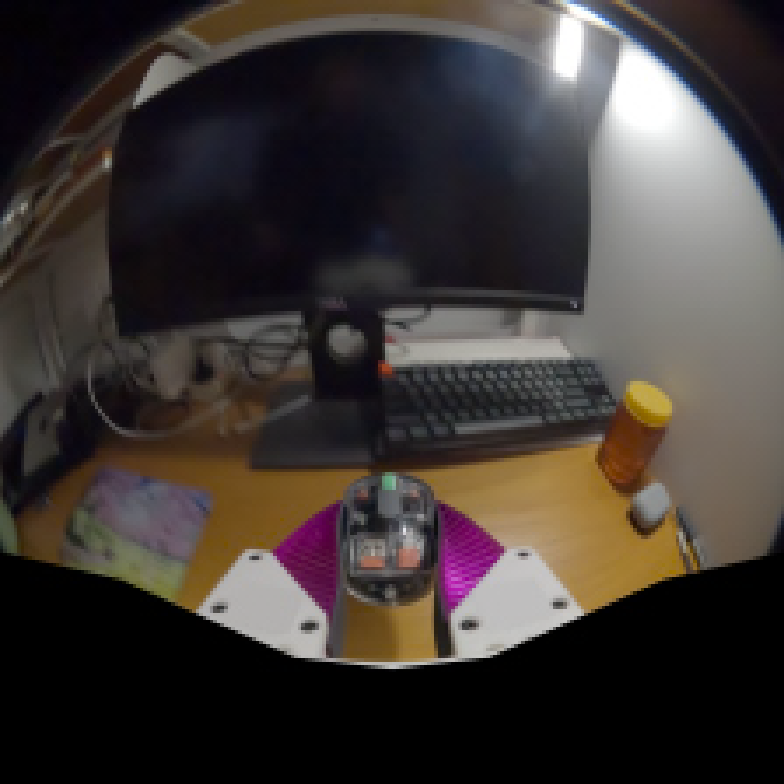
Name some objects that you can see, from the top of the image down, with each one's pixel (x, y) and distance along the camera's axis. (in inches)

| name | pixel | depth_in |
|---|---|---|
| black keyboard | [484, 407] | 14.0 |
| orange bottle | [642, 414] | 10.2 |

